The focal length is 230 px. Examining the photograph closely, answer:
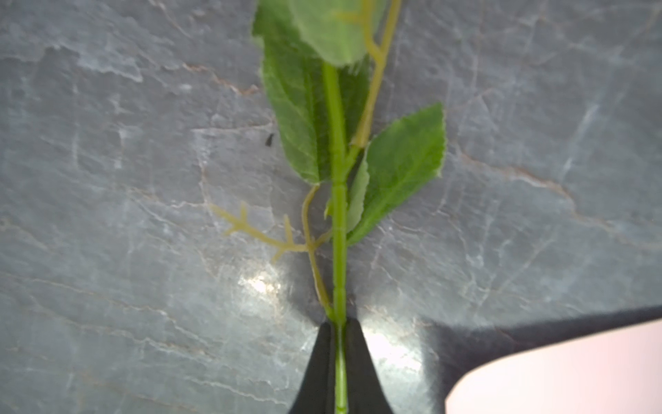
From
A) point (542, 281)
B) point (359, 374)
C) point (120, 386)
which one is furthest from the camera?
point (120, 386)

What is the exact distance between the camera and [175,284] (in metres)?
0.094

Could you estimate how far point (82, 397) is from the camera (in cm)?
11.1

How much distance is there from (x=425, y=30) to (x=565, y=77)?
0.148ft

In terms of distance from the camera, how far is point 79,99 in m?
0.077

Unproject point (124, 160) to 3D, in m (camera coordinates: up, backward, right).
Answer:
(0.014, -0.081, -0.074)

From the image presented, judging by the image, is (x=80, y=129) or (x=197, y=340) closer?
(x=80, y=129)

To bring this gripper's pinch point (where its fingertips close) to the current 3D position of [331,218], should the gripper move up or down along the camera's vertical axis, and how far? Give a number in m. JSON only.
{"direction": "up", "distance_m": 0.046}

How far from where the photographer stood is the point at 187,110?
0.251 feet

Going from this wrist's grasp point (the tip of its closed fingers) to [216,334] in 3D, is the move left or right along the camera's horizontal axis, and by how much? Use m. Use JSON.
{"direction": "left", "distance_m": 0.050}

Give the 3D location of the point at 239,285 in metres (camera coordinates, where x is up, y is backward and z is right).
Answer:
(-0.031, -0.093, -0.038)

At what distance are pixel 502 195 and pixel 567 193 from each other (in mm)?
22

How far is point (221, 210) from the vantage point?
0.085 meters

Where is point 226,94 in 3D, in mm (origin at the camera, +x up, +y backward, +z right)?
(33, -75, -35)

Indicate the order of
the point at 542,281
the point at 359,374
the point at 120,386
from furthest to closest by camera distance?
1. the point at 120,386
2. the point at 542,281
3. the point at 359,374

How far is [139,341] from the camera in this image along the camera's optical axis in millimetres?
101

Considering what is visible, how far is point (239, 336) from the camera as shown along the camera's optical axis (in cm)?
9.9

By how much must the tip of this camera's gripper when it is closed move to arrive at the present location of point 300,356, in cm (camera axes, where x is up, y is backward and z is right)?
(-1.1, -0.7, -1.4)

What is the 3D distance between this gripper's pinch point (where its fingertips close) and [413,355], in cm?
3.5

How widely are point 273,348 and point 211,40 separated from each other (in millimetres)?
109

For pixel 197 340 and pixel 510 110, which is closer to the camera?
pixel 510 110

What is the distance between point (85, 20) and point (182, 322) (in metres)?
0.103

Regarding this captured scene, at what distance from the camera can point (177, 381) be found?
0.107 meters

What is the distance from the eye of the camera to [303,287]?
3.62 inches

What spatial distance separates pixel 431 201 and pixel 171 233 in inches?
3.80

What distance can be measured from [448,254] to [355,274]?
3.5 cm
